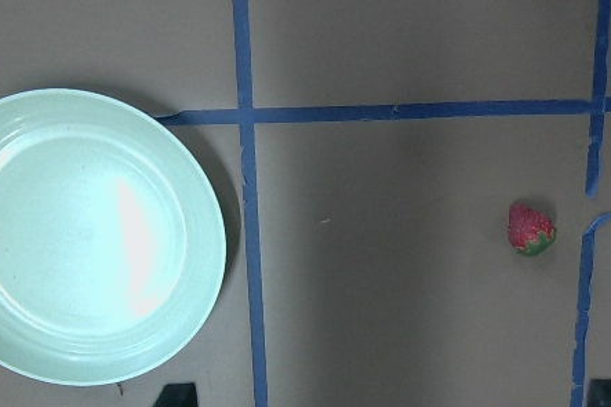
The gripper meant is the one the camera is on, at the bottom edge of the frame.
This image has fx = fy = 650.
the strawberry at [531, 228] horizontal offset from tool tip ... 106mm to the right
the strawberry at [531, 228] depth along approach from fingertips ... 274mm
